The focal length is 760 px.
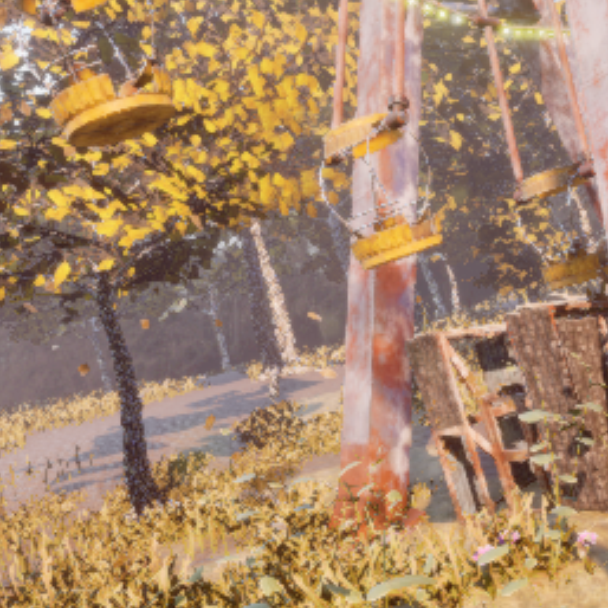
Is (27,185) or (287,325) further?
(287,325)

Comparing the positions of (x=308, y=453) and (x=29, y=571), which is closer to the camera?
(x=29, y=571)

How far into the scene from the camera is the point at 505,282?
141ft

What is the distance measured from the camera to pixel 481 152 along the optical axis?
170 feet

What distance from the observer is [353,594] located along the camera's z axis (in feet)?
27.0

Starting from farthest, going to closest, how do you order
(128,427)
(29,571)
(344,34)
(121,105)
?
(128,427) → (29,571) → (344,34) → (121,105)

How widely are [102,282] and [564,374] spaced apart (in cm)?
1550

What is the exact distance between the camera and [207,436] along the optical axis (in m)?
34.4

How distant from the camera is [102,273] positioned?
950 inches

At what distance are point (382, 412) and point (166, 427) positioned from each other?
76.7ft

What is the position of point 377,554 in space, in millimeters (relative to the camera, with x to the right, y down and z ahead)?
(1336, 4212, 13160)

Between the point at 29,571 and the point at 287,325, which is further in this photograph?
the point at 287,325

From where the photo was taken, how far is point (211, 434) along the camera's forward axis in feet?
114

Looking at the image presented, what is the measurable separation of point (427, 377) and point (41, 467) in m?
24.4

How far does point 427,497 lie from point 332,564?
4898 millimetres

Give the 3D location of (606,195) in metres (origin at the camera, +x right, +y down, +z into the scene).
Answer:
(5.21, -1.88, 12.26)

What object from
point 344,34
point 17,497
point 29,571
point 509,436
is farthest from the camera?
point 17,497

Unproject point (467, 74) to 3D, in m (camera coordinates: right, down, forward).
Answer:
(9.03, -12.62, 39.73)

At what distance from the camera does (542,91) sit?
77.6 ft

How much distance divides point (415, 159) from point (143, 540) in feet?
39.5

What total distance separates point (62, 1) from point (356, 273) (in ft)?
29.3

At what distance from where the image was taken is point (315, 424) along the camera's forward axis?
31546 millimetres

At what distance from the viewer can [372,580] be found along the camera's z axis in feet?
40.6
